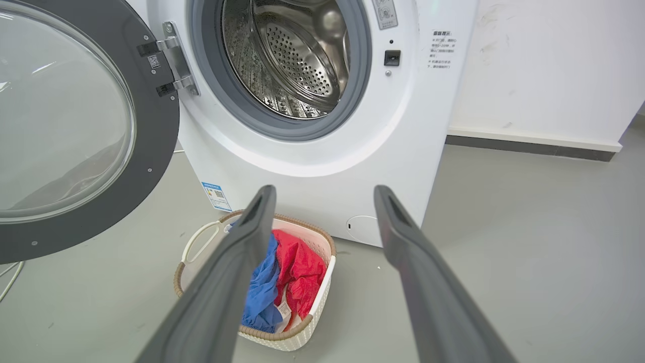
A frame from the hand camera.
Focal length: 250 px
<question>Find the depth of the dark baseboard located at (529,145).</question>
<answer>91.9 cm.</answer>
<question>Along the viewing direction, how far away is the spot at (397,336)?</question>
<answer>51.1 cm.</answer>
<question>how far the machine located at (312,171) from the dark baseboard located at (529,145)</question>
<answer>89.1 cm.</answer>
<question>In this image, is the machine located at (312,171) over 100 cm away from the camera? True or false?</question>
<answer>False.</answer>
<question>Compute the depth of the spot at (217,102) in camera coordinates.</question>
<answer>53.9 cm.</answer>
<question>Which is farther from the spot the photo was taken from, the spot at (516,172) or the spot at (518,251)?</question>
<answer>The spot at (516,172).</answer>
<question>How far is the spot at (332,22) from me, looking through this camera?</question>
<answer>70.6 cm.</answer>
